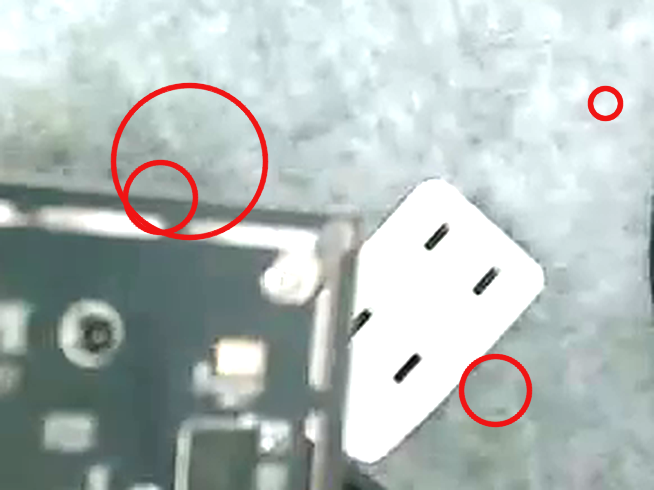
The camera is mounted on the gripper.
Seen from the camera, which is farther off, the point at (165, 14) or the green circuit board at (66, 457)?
the point at (165, 14)
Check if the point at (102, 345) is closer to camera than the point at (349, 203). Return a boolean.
true
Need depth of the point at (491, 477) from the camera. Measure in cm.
approx. 20.2 cm
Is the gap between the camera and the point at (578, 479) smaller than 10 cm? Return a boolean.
false
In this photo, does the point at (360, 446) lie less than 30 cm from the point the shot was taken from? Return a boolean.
true
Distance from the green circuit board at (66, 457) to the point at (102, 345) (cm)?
approx. 1.0 cm
